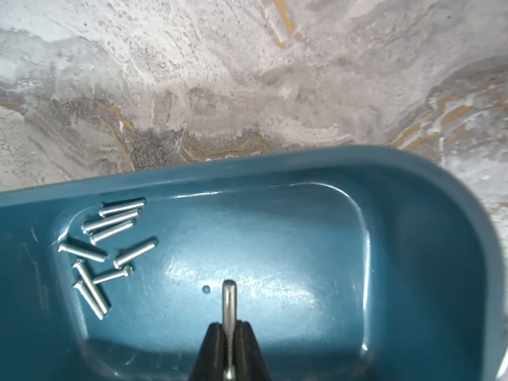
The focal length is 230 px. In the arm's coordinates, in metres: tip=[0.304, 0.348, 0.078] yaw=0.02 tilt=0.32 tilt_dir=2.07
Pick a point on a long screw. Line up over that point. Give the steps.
Long screw: at (229, 290)
Where the gripper would land: (247, 266)
Gap right in the image ≈ -0.002 m
Gap up in the image ≈ 0.019 m (measured in the arm's xy plane; from this camera angle, the point appears below the landing spot)
Image right, in the arm's axes = (cos(yaw), sin(yaw)) = (cos(0.02), sin(0.02)) = (1.000, 0.020)
Image up, in the arm's axes = (-sin(yaw), cos(yaw)) = (-0.020, 1.000)
Move = gap right · image right + gap up · image up = -0.002 · (1.000, 0.020) + 0.019 · (-0.020, 1.000) = (-0.002, 0.019) m
Goal = tip + move = (0.304, 0.348) + (-0.002, 0.019) = (0.302, 0.367) m
Length of the move = √((-0.002)² + 0.019²) = 0.019 m
Lined up before moving (within 0.02 m)? 0.019 < 0.02, so yes
